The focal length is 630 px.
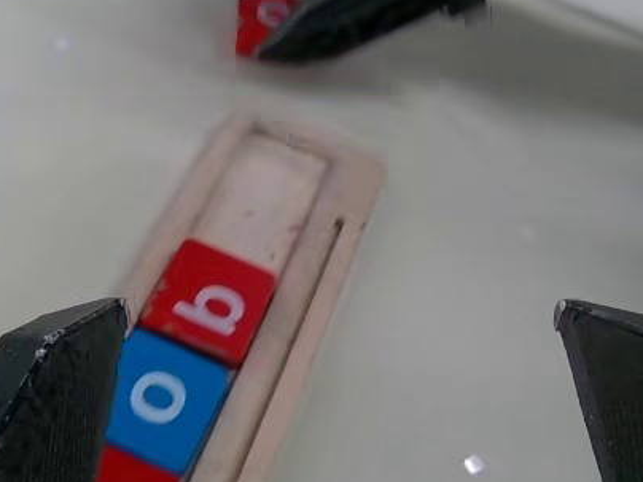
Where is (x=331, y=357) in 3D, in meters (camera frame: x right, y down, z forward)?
(0.003, 0.035, 0.186)

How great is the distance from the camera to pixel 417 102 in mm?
254

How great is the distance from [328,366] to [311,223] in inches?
1.91

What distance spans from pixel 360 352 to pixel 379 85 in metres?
0.116

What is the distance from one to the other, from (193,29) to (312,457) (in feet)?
0.564

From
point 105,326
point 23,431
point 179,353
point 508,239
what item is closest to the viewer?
point 23,431

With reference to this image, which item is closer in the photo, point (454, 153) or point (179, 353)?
point (179, 353)

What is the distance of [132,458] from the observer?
0.496ft

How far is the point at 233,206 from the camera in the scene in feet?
0.678

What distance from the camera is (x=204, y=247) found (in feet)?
0.610

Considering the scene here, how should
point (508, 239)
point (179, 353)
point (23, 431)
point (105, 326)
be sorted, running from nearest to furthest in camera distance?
point (23, 431) → point (105, 326) → point (179, 353) → point (508, 239)

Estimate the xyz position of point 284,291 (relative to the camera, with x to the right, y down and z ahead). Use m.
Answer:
(-0.012, 0.016, 0.190)

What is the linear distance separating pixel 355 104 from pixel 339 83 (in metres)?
0.012

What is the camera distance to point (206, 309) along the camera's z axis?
6.93 inches

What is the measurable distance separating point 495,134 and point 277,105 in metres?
0.087

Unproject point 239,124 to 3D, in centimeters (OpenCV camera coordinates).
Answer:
(-2.9, -4.1, 22.4)

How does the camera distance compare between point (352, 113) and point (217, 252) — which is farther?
point (352, 113)

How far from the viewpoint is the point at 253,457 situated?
6.39 inches

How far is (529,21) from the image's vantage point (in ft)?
0.987

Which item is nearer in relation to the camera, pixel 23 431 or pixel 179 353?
pixel 23 431

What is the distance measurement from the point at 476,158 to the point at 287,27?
3.46 inches

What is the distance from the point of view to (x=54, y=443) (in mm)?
70

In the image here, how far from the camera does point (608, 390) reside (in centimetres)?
8.8
